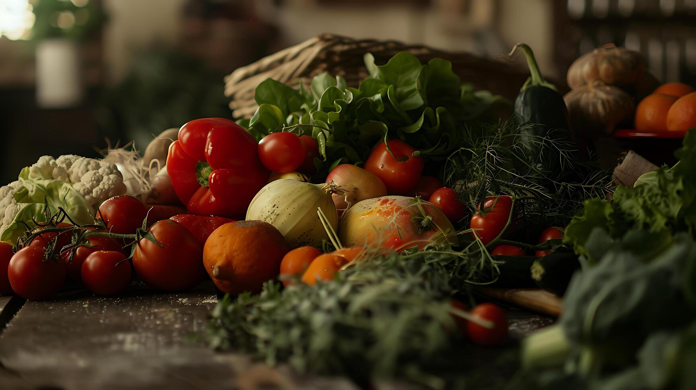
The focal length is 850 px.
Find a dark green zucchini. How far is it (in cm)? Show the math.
Location: (541, 117)
Opposite edges: (528, 46), (549, 170)
Apparent size = √((549 - 528)² + (170 - 46)²) = 126 px
Actual size ≈ 13.2 cm
Depth = focal length · actual size / apparent size = 850 · 13.2 / 126 = 89.0 cm
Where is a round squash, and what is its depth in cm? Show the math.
Location: (395, 223)
Opposite edges: (338, 223), (454, 228)
Apparent size = √((454 - 338)² + (228 - 223)²) = 116 px
Actual size ≈ 10.1 cm
Depth = focal length · actual size / apparent size = 850 · 10.1 / 116 = 74.0 cm
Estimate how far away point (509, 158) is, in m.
0.846
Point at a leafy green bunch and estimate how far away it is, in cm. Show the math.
Location: (375, 110)
Opposite edges: (241, 120), (504, 104)
Apparent size = √((504 - 241)² + (120 - 104)²) = 263 px
Actual size ≈ 27.9 cm
Depth = focal length · actual size / apparent size = 850 · 27.9 / 263 = 90.2 cm
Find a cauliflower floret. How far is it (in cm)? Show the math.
Location: (81, 175)
Opposite edges: (31, 166), (124, 186)
Apparent size = √((124 - 31)² + (186 - 166)²) = 95 px
Actual size ≈ 9.6 cm
Depth = focal length · actual size / apparent size = 850 · 9.6 / 95 = 85.9 cm
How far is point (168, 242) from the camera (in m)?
0.726
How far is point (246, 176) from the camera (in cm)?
83.3
